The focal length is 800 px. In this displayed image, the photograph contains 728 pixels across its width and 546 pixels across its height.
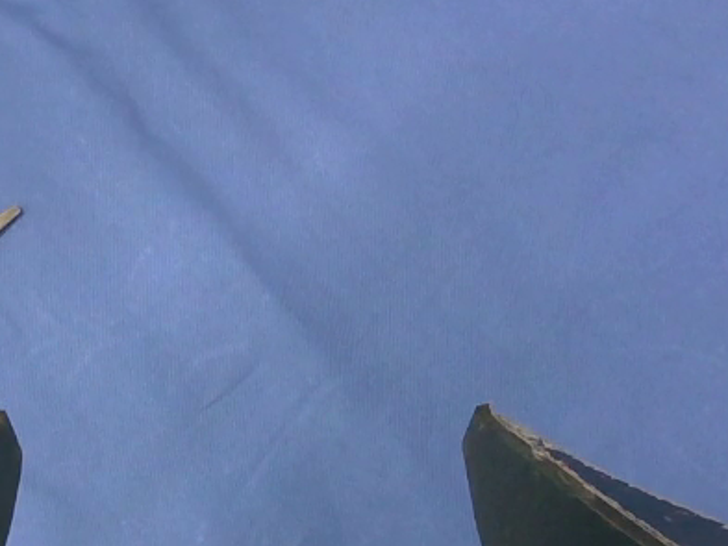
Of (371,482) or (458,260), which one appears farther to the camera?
(458,260)

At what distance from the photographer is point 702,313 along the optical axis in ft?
0.924

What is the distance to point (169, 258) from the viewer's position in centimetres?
25.9

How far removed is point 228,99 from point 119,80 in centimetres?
3.9

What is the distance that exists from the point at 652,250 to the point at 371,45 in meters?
0.120

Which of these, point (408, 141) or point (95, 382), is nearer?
point (95, 382)

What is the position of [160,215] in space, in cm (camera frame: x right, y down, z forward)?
(-6.8, -1.9, 26.3)

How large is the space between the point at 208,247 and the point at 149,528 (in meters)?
0.092

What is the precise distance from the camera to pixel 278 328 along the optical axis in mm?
258

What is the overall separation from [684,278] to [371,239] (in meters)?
0.105

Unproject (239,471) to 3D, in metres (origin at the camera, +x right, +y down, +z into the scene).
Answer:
(-0.039, 0.062, 0.242)

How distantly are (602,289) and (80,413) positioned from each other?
175 millimetres

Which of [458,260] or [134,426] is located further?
[458,260]

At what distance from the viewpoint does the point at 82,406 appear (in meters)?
0.240

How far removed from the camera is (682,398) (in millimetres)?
271

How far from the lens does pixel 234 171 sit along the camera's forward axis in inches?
10.71

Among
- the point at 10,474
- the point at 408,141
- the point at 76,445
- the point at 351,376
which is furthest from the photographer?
the point at 408,141

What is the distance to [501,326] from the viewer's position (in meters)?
0.270

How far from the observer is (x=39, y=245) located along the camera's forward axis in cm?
25.4

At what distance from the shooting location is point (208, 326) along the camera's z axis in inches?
10.02

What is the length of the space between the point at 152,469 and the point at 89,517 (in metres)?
0.024

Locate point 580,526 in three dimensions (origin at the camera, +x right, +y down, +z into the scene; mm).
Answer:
(26, 32, 102)

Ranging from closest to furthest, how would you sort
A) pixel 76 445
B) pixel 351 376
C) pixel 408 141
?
pixel 76 445 < pixel 351 376 < pixel 408 141
